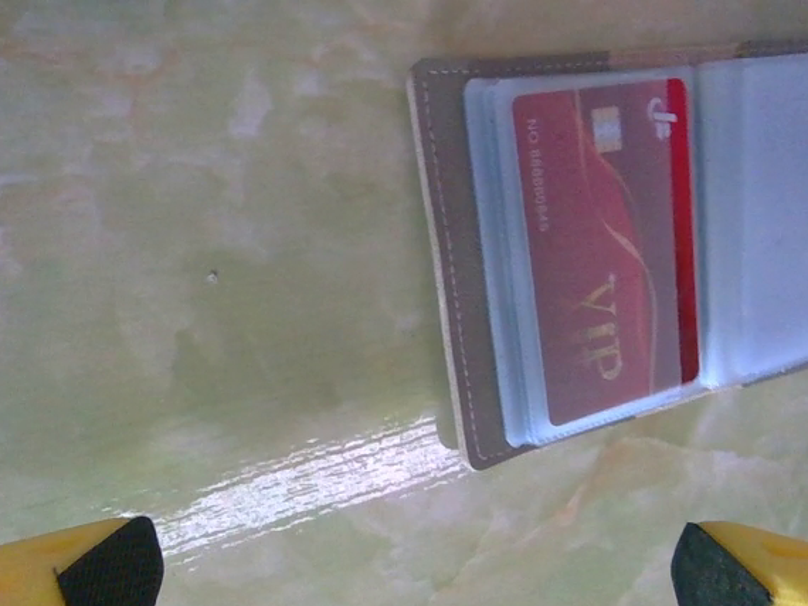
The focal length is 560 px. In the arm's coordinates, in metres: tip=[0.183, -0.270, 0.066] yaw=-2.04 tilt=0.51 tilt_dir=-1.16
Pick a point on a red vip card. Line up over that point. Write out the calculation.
Red vip card: at (608, 256)
Where the gripper would land: (349, 429)
Gap right in the image ≈ 0.068 m
Gap up in the image ≈ 0.046 m
Image right, in the arm's axes = (cos(yaw), sin(yaw)) = (cos(-2.04), sin(-2.04)) = (-0.452, -0.892)
Image up, in the arm's axes = (-sin(yaw), cos(yaw)) = (0.892, -0.452)
Move = gap right × image right + gap up × image up = 0.068 × (-0.452, -0.892) + 0.046 × (0.892, -0.452) = (0.010, -0.081) m
Goal = tip + move = (0.183, -0.270) + (0.010, -0.081) = (0.193, -0.351) m
Distance to move = √(0.010² + (-0.081)²) = 0.082 m
Lined up already (within 0.02 m)? 0.082 ≥ 0.02, so no
